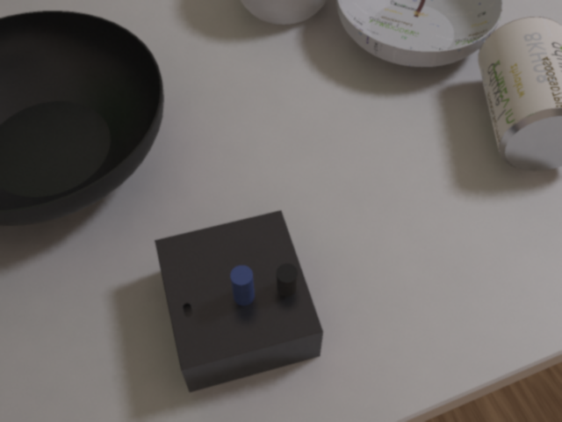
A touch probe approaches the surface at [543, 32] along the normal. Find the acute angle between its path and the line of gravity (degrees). about 4 degrees
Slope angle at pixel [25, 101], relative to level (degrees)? about 24 degrees
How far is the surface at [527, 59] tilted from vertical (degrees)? about 65 degrees
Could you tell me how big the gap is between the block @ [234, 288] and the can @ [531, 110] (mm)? about 185 mm
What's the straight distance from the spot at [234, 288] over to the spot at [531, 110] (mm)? about 261 mm
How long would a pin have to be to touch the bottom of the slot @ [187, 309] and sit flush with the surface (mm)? about 5 mm
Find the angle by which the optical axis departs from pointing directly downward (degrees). about 34 degrees
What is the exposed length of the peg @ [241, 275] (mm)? about 29 mm
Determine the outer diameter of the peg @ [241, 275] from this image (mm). about 14 mm
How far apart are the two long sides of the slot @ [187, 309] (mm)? about 5 mm
